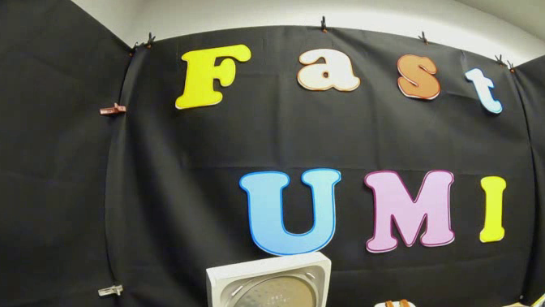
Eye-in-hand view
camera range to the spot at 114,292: 64.4 centimetres
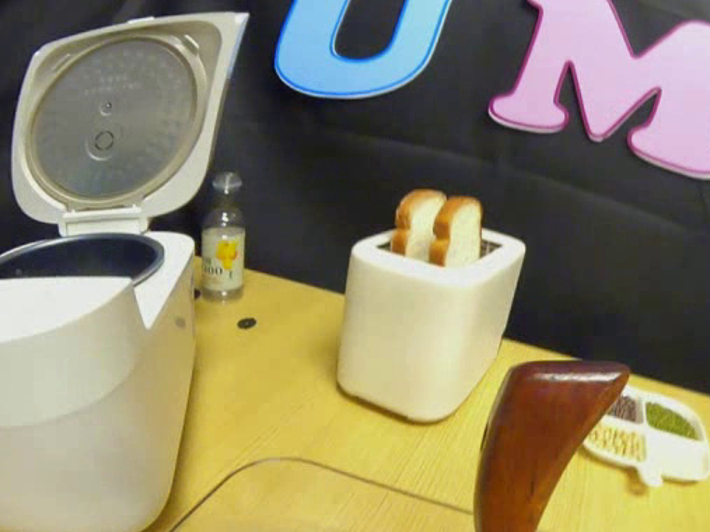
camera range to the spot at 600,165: 55.7 centimetres
